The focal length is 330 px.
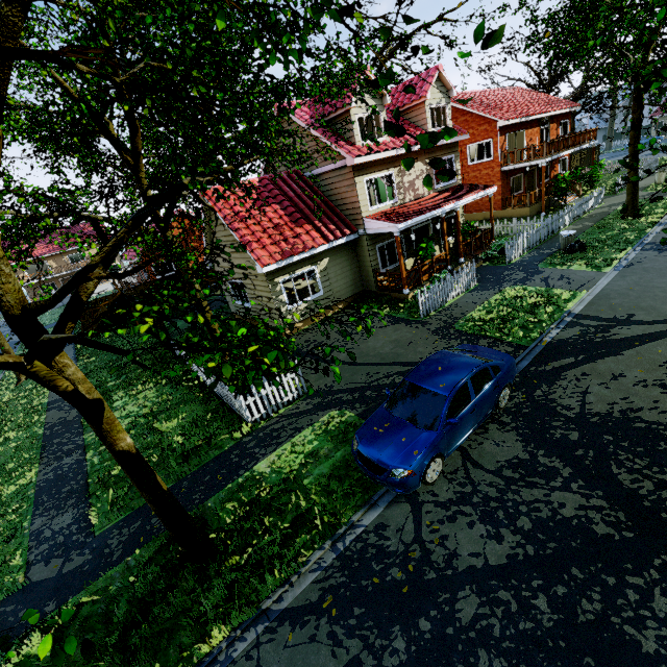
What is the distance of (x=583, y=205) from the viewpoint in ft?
71.1

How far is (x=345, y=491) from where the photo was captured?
6859mm

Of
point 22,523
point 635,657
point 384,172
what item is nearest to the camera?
point 635,657

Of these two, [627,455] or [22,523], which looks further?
[22,523]

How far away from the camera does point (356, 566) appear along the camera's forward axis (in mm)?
5535

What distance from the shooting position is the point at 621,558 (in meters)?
4.76

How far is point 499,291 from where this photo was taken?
46.1 ft

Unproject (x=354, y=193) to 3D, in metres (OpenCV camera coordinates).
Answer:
(0.95, -6.23, 14.82)

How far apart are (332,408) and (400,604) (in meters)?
5.01

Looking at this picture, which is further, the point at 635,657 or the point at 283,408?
the point at 283,408

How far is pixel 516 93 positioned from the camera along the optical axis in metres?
29.6

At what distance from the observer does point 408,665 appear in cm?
428

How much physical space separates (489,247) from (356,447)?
16.0 metres

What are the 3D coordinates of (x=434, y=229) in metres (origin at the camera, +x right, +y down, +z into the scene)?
(5.55, -5.72, 18.39)

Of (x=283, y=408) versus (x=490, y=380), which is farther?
(x=283, y=408)

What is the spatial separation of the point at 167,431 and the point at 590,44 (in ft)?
42.9

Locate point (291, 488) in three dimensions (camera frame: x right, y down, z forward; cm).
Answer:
(-92, 336, 723)

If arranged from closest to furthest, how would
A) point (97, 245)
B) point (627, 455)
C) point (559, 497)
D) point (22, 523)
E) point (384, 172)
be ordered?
1. point (559, 497)
2. point (627, 455)
3. point (22, 523)
4. point (384, 172)
5. point (97, 245)

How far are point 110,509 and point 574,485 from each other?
9914mm

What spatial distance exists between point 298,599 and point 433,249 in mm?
14327

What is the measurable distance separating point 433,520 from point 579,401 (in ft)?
15.0

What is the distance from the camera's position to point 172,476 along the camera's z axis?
326 inches

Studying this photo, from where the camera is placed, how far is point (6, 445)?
12.0 metres
